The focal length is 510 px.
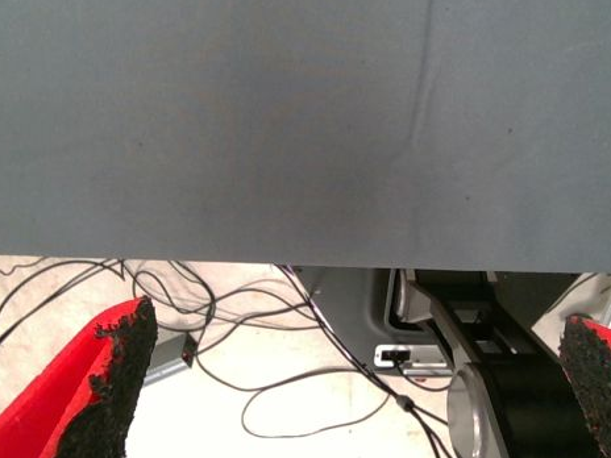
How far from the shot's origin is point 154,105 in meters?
0.226

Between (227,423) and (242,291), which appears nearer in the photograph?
(242,291)

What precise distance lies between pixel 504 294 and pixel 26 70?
873 millimetres

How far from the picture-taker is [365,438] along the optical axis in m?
1.631

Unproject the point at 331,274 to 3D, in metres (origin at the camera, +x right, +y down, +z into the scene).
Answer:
(0.048, 0.083, 0.955)

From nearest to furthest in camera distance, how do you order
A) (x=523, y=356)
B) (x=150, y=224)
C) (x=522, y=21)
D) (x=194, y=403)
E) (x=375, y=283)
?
(x=522, y=21) → (x=150, y=224) → (x=523, y=356) → (x=375, y=283) → (x=194, y=403)

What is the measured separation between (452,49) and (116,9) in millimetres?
142

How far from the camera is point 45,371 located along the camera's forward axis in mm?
75

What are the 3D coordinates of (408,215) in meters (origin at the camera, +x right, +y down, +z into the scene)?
(0.052, -0.007, 0.256)

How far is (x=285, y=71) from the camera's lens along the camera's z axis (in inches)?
8.63

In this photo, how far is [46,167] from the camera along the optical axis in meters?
0.240

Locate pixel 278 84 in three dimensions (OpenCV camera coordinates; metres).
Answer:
(-0.012, -0.063, 0.222)

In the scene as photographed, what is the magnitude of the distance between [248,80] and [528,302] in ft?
2.919

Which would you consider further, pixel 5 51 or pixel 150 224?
pixel 150 224

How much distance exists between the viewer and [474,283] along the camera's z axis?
0.872m

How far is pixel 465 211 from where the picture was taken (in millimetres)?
256

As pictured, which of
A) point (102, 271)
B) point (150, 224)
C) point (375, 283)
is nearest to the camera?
point (150, 224)

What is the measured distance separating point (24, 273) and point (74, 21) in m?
1.207

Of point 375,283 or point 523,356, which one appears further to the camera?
point 375,283

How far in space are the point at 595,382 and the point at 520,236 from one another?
7.42 inches

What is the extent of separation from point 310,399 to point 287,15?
4.796 feet

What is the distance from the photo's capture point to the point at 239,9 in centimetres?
20.6

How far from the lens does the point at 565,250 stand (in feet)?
0.881
